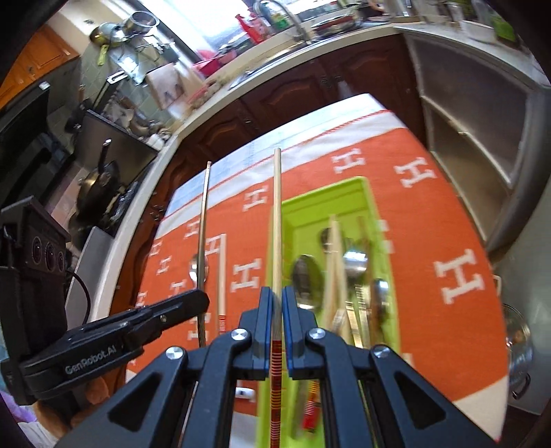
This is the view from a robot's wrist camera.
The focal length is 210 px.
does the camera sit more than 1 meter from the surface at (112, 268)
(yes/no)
No
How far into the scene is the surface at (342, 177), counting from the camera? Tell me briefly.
It's roughly 0.289 meters from the lens.
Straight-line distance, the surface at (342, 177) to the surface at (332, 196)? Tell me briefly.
About 0.073 meters, straight-line.
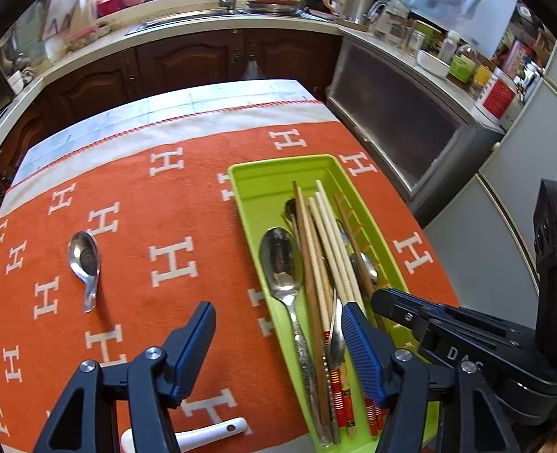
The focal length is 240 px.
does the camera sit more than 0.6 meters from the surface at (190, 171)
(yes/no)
No
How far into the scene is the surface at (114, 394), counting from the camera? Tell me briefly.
It's roughly 0.053 meters from the lens.
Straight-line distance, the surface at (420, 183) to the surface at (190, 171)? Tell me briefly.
About 0.603 meters, straight-line.
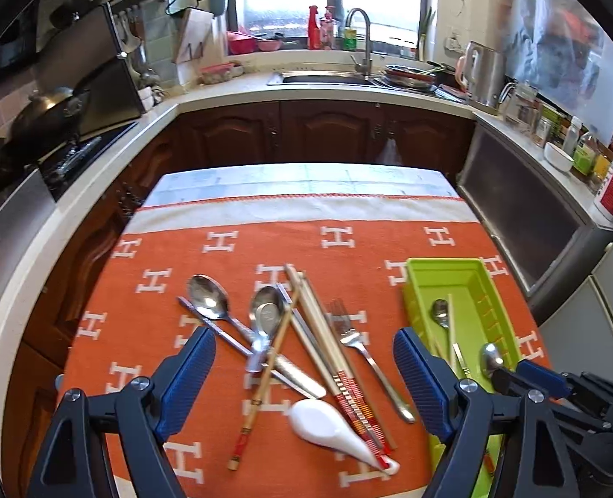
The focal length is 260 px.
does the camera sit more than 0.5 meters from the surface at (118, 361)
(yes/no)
No
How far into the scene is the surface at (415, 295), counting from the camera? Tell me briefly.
It's roughly 0.264 meters from the lens.
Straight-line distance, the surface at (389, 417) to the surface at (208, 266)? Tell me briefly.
About 0.292 meters, straight-line.
